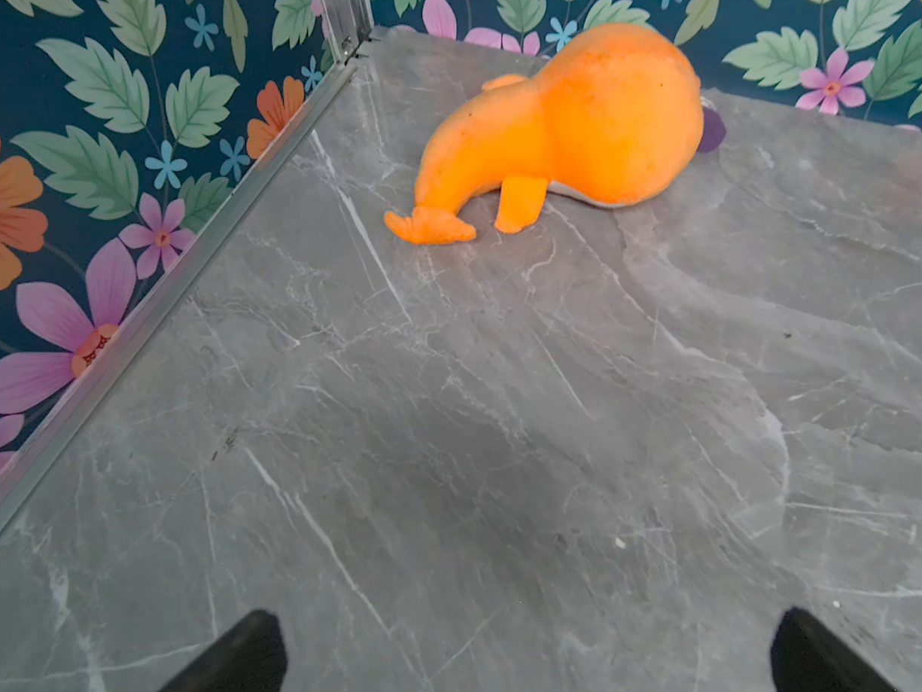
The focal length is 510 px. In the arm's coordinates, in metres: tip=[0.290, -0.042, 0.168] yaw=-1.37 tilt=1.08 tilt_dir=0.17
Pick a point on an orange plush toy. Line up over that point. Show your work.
Orange plush toy: at (593, 130)
Spot straight below the gripper: (517, 688)
Offset right in the image ≈ 0.041 m
Offset up in the image ≈ 0.274 m
Image right, in the arm's axes = (cos(yaw), sin(yaw)) = (cos(-1.37), sin(-1.37)) = (0.199, -0.980)
Image up, in the arm's axes = (-sin(yaw), cos(yaw)) = (0.980, 0.199)
Move = offset right * image right + offset up * image up = 0.041 * (0.199, -0.980) + 0.274 * (0.980, 0.199) = (0.277, 0.014) m
Goal = tip + move = (0.290, -0.042) + (0.277, 0.014) = (0.567, -0.028) m
Length of the move = sqrt(0.277^2 + 0.014^2) = 0.277 m
Lined up already (within 0.02 m)? 0.277 >= 0.02, so no
